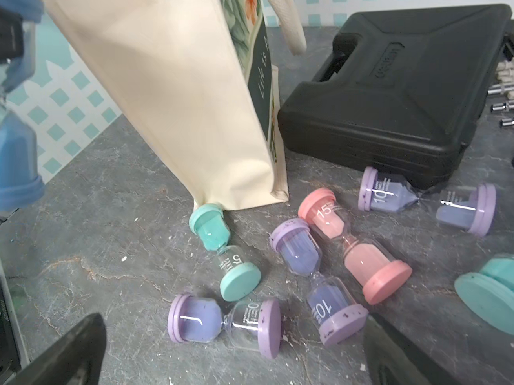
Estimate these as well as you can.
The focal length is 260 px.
how far is the loose hourglasses near (352, 250) off the gripper centerline, left or right in cm? A rough figure will do.
Answer:
10 centimeters to the right
How far is the loose hourglasses near (352, 250) beyond where the jaws currently end, along the gripper axis in cm? A rough figure will do.
Answer:
roughly 12 centimeters
